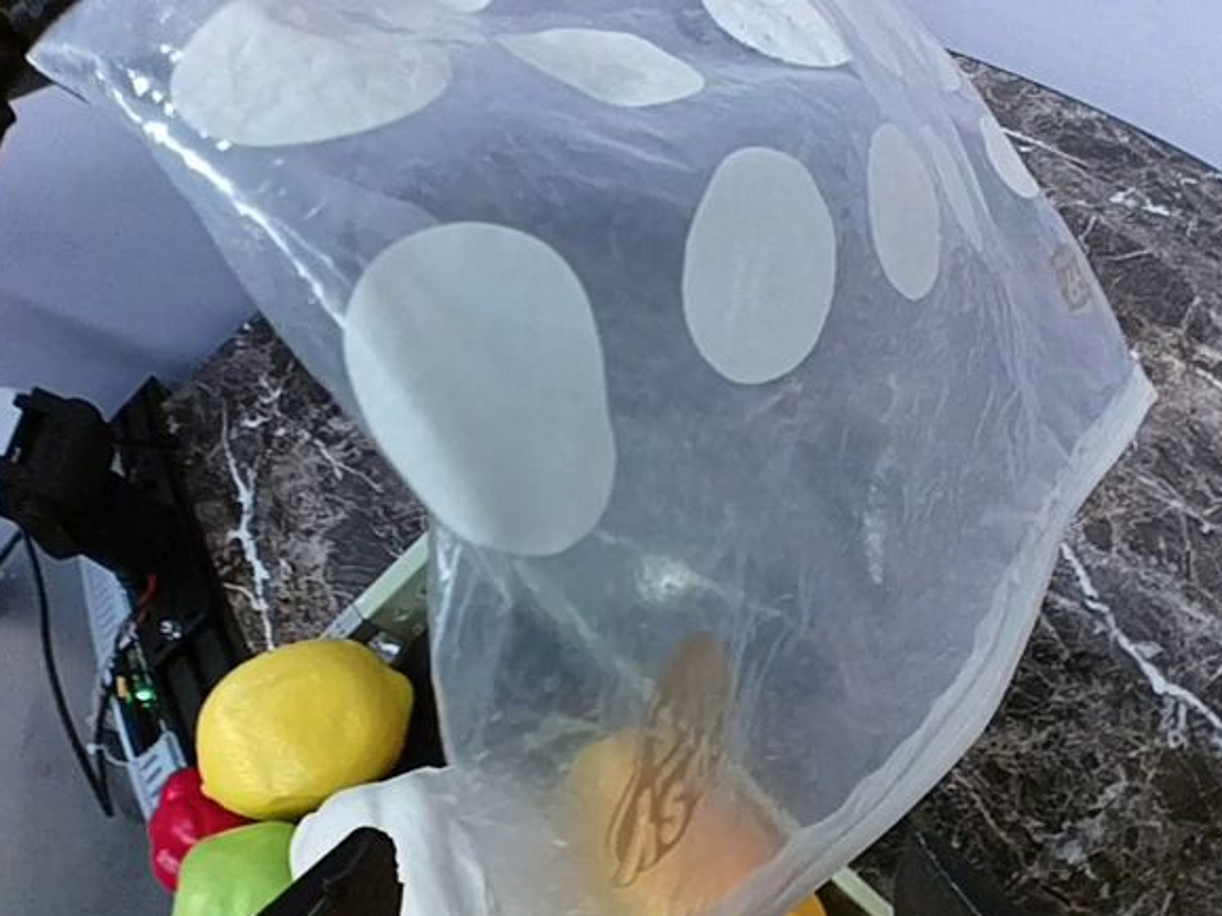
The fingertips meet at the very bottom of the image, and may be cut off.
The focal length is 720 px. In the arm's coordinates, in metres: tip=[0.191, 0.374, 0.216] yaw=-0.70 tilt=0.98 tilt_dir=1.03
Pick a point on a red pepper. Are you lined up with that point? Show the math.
Red pepper: at (186, 817)
Where the gripper would land, going straight down: (761, 875)
Gap right in the picture ~ -0.200 m
Gap up in the picture ~ 0.004 m
Picture right, in the arm's axes = (cos(yaw), sin(yaw)) = (cos(-0.70), sin(-0.70)) = (0.765, -0.644)
Picture up, in the arm's axes = (-sin(yaw), cos(yaw)) = (0.644, 0.765)
Move = gap right * picture right + gap up * picture up = -0.200 * (0.765, -0.644) + 0.004 * (0.644, 0.765) = (-0.150, 0.132) m
Goal = tip + move = (0.191, 0.374) + (-0.150, 0.132) = (0.041, 0.506) m
Distance to move = sqrt((-0.150)**2 + 0.132**2) = 0.200 m
Lined up (within 0.02 m)? 0.200 >= 0.02, so no
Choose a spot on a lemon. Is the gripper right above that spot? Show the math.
Lemon: at (309, 722)
Where the gripper would land, going straight down: (761, 875)
Gap right in the picture ~ -0.135 m
Gap up in the picture ~ 0.043 m
Picture right, in the arm's axes = (cos(yaw), sin(yaw)) = (cos(-0.70), sin(-0.70)) = (0.765, -0.644)
Picture up, in the arm's axes = (-sin(yaw), cos(yaw)) = (0.644, 0.765)
Move = gap right * picture right + gap up * picture up = -0.135 * (0.765, -0.644) + 0.043 * (0.644, 0.765) = (-0.076, 0.120) m
Goal = tip + move = (0.191, 0.374) + (-0.076, 0.120) = (0.115, 0.494) m
Distance to move = sqrt((-0.076)**2 + 0.120**2) = 0.142 m
Lined up (within 0.02 m)? 0.142 >= 0.02, so no
